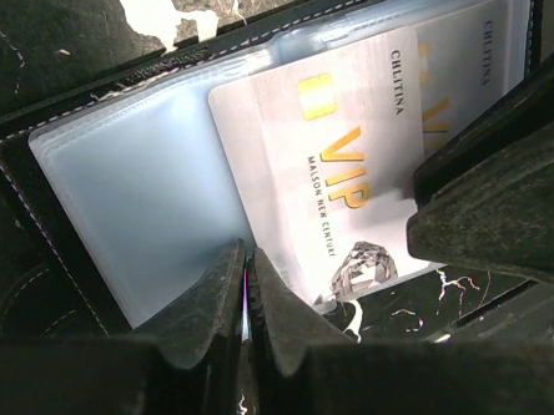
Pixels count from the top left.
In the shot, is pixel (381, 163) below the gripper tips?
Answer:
no
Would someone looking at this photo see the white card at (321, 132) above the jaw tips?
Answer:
yes
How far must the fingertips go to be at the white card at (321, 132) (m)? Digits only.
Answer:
0.044
